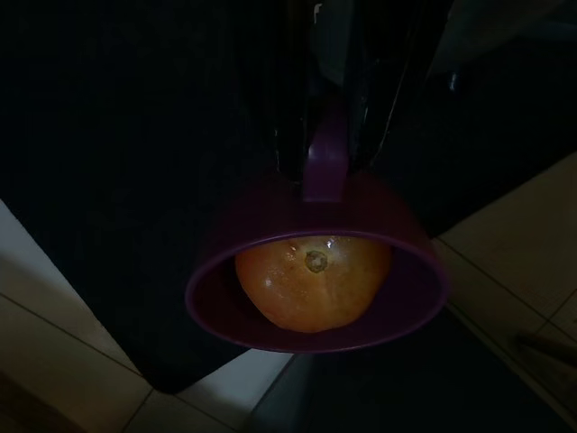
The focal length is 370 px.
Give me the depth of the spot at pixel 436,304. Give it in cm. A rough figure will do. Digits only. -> 13
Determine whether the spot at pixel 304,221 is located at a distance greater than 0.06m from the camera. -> yes
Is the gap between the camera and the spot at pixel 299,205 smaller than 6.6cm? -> no
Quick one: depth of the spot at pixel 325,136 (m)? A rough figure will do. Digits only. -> 0.08
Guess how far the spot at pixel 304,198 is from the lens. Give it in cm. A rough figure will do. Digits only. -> 10
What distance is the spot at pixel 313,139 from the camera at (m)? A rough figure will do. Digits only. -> 0.08
